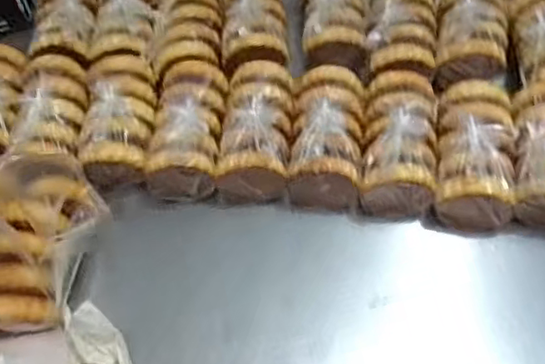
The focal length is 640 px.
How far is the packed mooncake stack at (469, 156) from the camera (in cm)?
68.4
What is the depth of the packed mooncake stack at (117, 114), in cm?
74.7
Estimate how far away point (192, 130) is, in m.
0.694
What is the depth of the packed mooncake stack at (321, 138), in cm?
71.8
